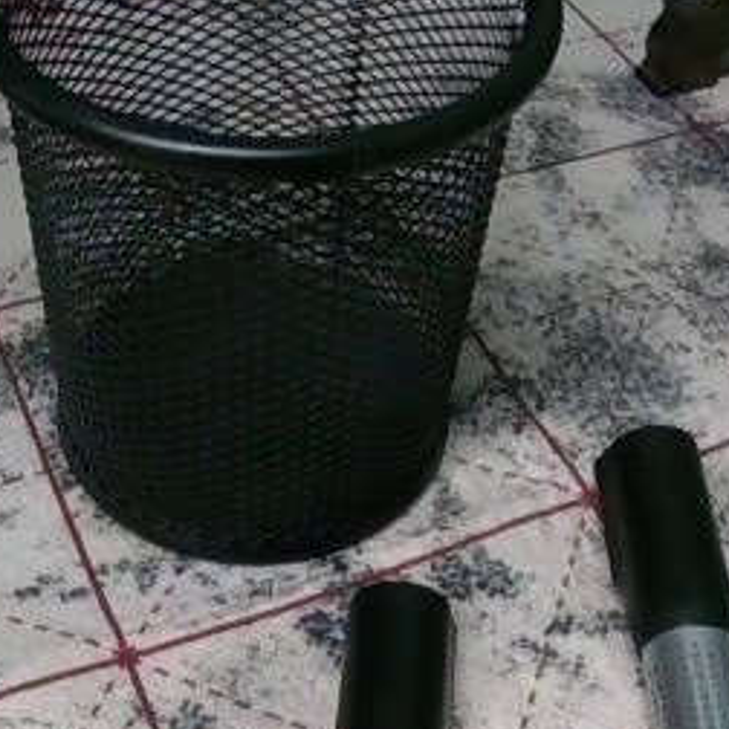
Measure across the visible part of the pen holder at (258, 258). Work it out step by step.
Physical size ≈ 7.5 cm
Opposite edges: (36, 253), (506, 141)
Size in pixels = √((506 - 36)² + (253 - 141)²) = 483 px
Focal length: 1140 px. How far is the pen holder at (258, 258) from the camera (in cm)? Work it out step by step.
Distance = focal length × physical size / size in pixels = 1140 × 7.5 / 483 = 17.7 cm
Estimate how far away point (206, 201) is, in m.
0.153
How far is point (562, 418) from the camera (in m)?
0.245
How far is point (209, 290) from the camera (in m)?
0.168
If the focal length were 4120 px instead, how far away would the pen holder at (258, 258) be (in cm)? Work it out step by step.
Distance = focal length × physical size / size in pixels = 4120 × 7.5 / 483 = 64.0 cm
